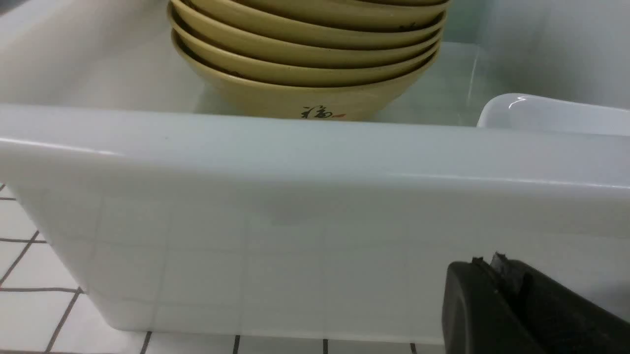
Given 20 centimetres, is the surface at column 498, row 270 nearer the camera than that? Yes.
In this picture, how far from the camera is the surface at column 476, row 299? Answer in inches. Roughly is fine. About 4 inches.
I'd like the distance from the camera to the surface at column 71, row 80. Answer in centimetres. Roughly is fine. About 23 centimetres.
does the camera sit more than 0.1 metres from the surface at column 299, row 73 Yes.
